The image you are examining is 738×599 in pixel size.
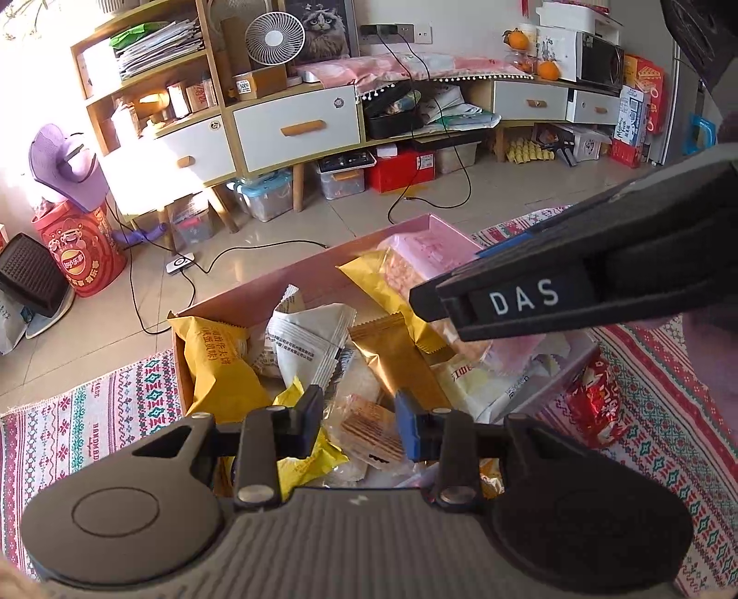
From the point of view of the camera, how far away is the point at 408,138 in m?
1.022

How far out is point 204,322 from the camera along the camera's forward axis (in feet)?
0.739

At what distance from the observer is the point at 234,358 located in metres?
0.206

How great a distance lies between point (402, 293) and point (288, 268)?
0.321ft

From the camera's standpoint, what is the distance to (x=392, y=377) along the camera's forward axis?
0.203 metres

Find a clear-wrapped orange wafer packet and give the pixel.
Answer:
(369,429)

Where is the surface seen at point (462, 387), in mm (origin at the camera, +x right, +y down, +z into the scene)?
(67, 47, 211)

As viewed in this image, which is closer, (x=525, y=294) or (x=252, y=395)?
(x=525, y=294)

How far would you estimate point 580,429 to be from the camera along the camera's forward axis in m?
0.185

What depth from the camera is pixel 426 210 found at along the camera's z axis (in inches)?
40.33

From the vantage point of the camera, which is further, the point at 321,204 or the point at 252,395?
the point at 321,204

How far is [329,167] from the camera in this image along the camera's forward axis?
1.023m

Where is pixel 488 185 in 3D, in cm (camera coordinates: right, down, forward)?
(47.7, -47.5, 113.7)

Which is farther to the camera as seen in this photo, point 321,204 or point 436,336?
point 321,204

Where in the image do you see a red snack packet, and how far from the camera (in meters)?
[595,406], 0.177 meters

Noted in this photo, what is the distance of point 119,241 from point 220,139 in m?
0.520

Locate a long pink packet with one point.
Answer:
[415,258]

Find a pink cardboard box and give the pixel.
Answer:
(277, 295)

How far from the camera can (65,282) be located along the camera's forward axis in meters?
0.923

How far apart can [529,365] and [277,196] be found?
101.5 cm

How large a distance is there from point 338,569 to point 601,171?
6.084 feet
